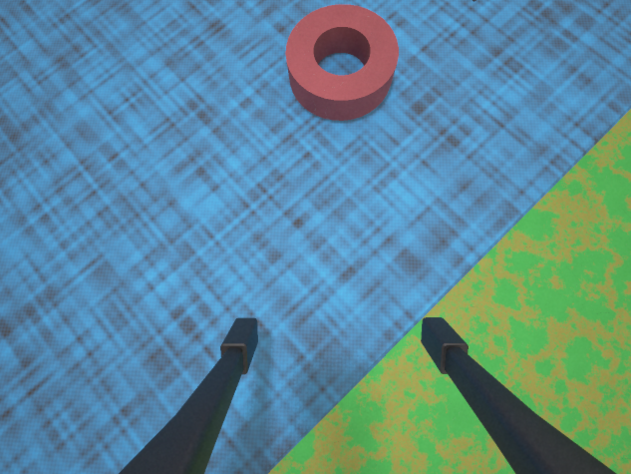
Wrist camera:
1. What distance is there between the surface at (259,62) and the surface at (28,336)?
Approximately 0.20 m.
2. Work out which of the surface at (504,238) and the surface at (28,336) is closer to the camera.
The surface at (28,336).
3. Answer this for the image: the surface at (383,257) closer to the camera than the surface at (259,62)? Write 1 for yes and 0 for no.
1
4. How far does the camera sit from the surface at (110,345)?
Approximately 0.17 m.
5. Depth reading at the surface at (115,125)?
Approximately 0.19 m.
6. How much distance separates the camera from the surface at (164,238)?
Approximately 0.18 m.
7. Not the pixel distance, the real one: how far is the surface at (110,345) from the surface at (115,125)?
Approximately 0.13 m.
